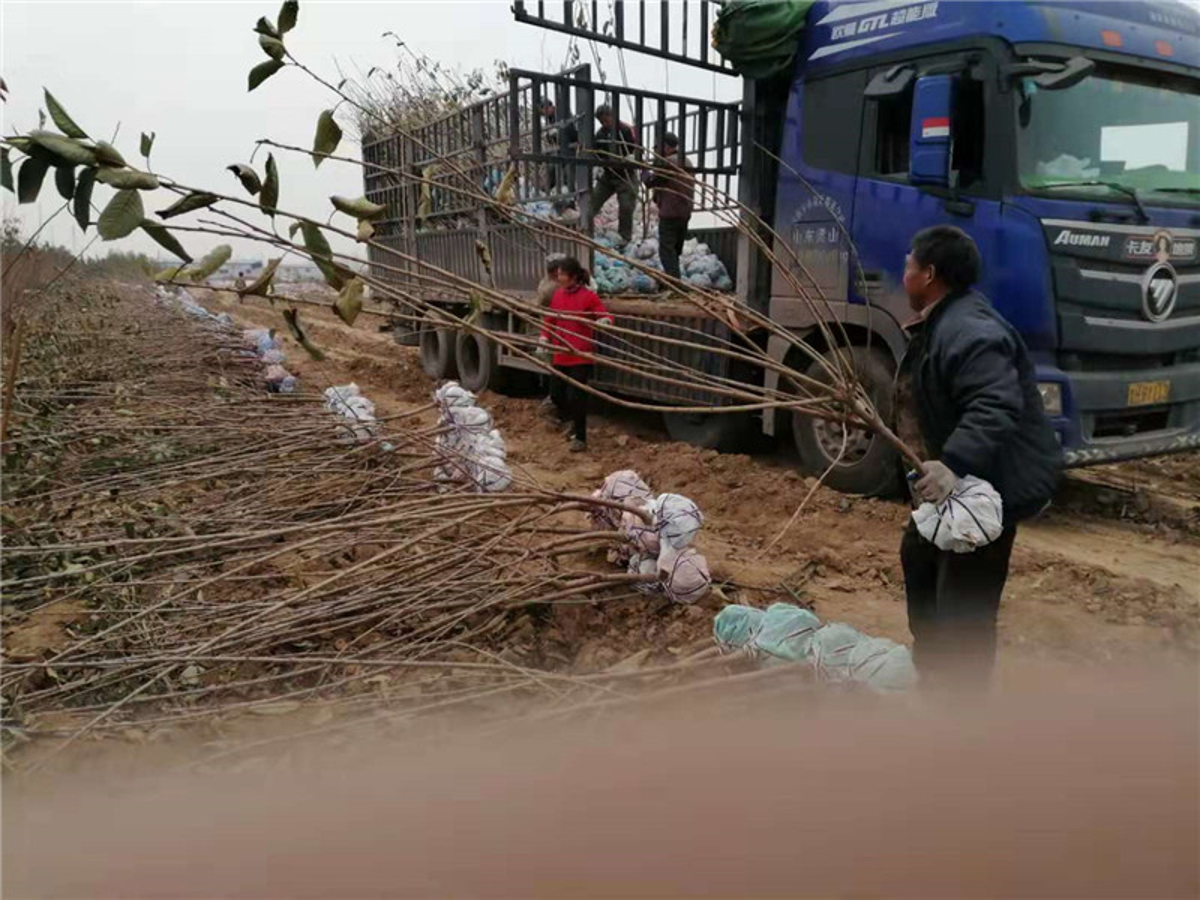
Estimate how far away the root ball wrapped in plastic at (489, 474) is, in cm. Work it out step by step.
Edges: (494, 451), (494, 492)
Real span ≈ 20.8 cm
Span in the image = 492 - 451 = 41 px
Focal length ≈ 800 px
Distance from the camera = focal length · real span / span in the image = 800 · 20.8 / 41 = 405.9 cm
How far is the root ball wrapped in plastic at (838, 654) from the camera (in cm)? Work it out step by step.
Edges: (843, 623), (828, 677)
Real span ≈ 17.7 cm
Span in the image = √((843 - 828)² + (677 - 623)²) = 56 px
Distance from the camera = focal length · real span / span in the image = 800 · 17.7 / 56 = 252.9 cm
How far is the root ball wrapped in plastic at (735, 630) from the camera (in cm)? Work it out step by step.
Edges: (713, 624), (761, 624)
Real span ≈ 16.4 cm
Span in the image = 761 - 713 = 48 px
Distance from the camera = focal length · real span / span in the image = 800 · 16.4 / 48 = 273.3 cm
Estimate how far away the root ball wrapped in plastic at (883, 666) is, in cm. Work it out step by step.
Edges: (848, 671), (916, 671)
Real span ≈ 20.6 cm
Span in the image = 916 - 848 = 68 px
Distance from the camera = focal length · real span / span in the image = 800 · 20.6 / 68 = 242.4 cm
